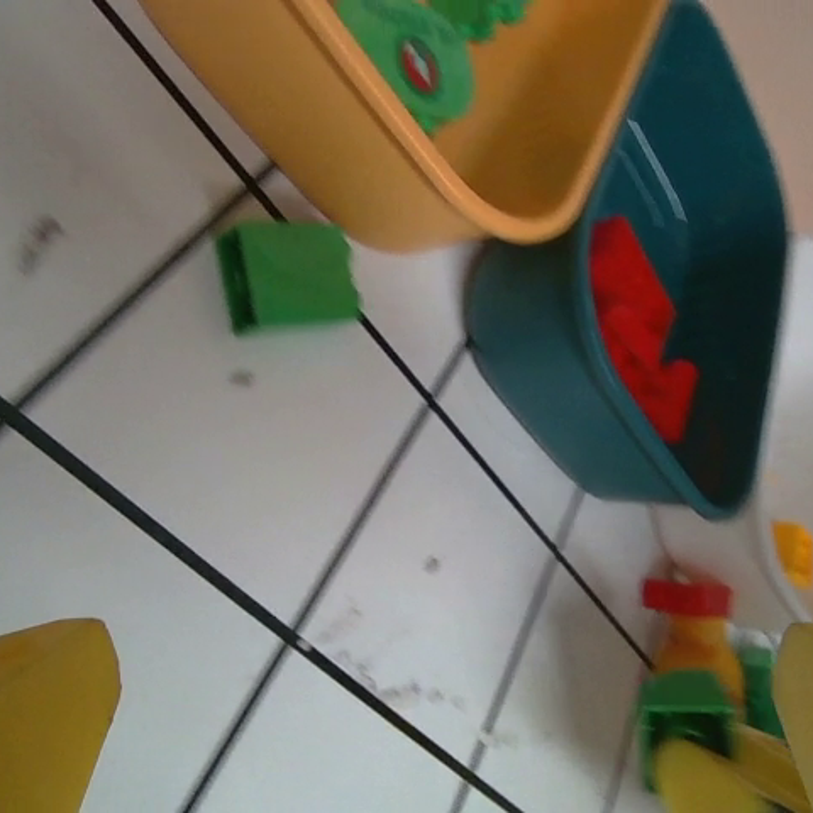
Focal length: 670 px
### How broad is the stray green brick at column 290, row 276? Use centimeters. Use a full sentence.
The real width of the stray green brick at column 290, row 276 is roughly 4.0 cm.

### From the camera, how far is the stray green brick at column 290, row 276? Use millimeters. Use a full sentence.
Relative to the camera, the stray green brick at column 290, row 276 sits at a depth of 200 mm.

